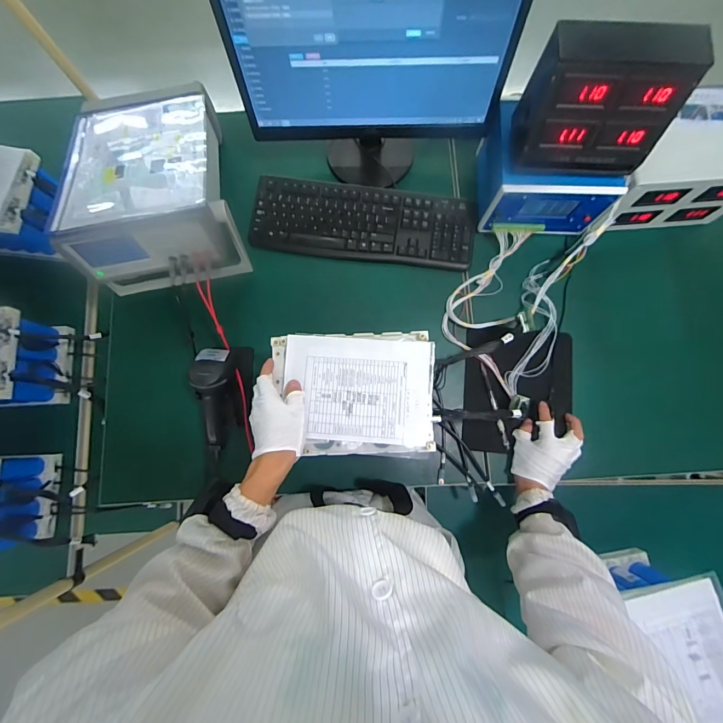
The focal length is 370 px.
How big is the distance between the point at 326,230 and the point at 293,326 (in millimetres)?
199

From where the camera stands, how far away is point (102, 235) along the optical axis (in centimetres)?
56.7

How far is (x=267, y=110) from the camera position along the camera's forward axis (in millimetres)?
640

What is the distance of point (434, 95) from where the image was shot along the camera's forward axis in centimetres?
63.4

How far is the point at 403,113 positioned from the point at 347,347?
448 mm

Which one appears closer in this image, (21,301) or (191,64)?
(21,301)

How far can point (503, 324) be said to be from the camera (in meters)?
0.706

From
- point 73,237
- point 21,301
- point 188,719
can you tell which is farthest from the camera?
point 21,301

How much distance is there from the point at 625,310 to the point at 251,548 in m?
0.834

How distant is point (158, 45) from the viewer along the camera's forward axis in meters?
2.048

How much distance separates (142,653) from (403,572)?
221 mm

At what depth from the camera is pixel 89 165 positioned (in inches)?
23.93

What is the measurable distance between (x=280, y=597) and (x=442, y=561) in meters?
0.200

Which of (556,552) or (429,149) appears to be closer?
(556,552)

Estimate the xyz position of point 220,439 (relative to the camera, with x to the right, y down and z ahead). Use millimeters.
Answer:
(-248, 136, 653)

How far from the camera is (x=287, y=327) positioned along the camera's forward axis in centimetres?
74.5

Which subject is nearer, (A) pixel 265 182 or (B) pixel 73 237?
(B) pixel 73 237

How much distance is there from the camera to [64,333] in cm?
84.1

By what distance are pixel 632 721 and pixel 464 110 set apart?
798 millimetres

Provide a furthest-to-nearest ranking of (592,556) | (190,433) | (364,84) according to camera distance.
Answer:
(190,433) → (364,84) → (592,556)

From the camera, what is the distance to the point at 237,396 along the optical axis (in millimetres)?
671

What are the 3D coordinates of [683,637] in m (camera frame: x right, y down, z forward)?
(0.470, 0.404, 0.543)

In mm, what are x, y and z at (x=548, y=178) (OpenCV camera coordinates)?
(300, -294, 598)
